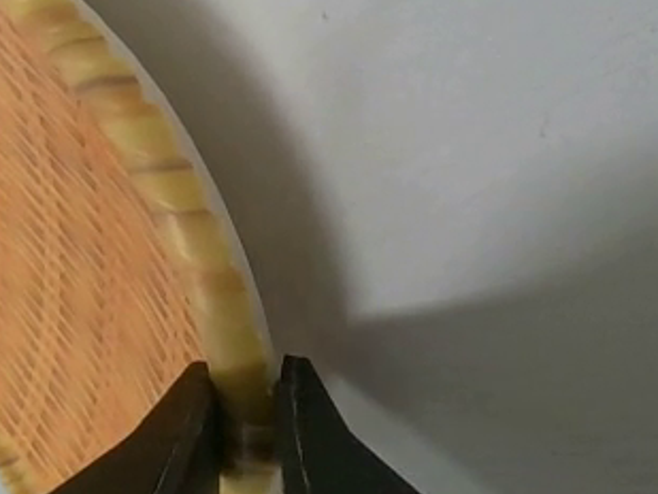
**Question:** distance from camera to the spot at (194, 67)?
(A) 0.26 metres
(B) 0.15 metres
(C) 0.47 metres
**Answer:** (B)

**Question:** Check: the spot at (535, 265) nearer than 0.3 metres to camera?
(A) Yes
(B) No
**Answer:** (A)

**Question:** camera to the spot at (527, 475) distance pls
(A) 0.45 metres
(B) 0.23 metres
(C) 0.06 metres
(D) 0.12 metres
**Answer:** (D)

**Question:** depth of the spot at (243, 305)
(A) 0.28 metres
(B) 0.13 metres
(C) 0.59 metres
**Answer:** (B)

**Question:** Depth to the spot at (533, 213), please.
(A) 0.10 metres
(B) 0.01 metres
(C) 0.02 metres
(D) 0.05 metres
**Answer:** (A)

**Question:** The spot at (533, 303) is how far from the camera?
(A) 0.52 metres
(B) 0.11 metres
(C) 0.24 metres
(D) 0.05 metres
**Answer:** (B)

